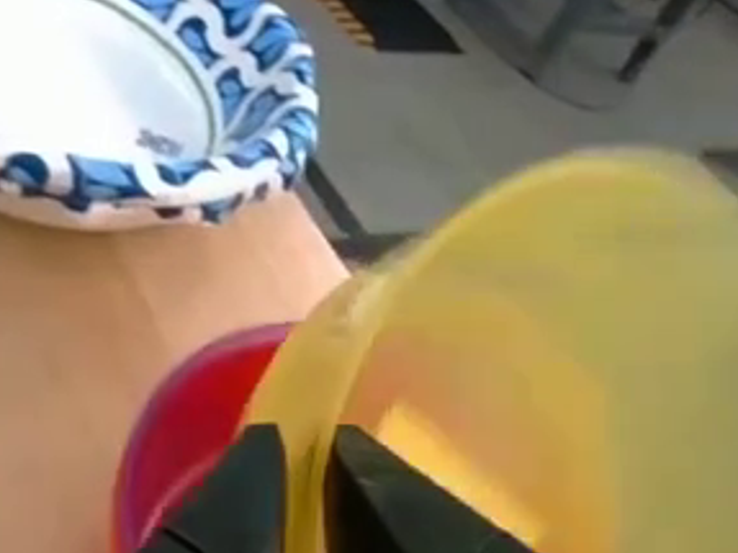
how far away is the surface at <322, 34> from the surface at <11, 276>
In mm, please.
Somewhere around 2432 millimeters.
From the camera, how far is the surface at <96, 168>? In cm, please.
22.0 centimeters or so.
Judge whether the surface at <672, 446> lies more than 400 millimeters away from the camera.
Nope.
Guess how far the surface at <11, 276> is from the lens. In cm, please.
Close to 24.6 centimeters.
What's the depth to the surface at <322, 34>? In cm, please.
I'd say 256.9 centimeters.
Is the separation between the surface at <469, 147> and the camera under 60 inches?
Nope.
